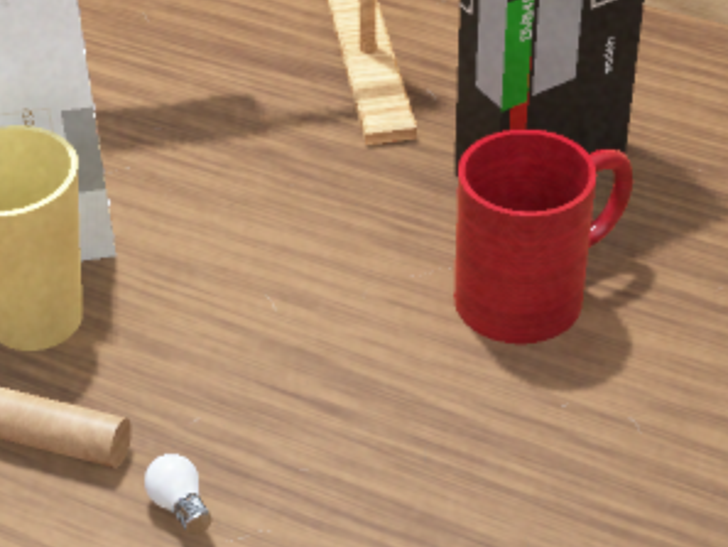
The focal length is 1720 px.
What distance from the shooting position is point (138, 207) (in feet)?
3.179

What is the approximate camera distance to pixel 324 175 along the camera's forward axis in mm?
987

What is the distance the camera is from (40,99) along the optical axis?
86.1 centimetres

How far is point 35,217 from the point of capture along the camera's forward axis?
32.18 inches

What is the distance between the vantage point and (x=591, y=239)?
908 millimetres

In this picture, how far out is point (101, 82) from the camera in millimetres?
1058

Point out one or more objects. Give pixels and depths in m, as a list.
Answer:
- cup (23, 244): 0.826 m
- box (555, 1): 0.886 m

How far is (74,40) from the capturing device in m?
0.842
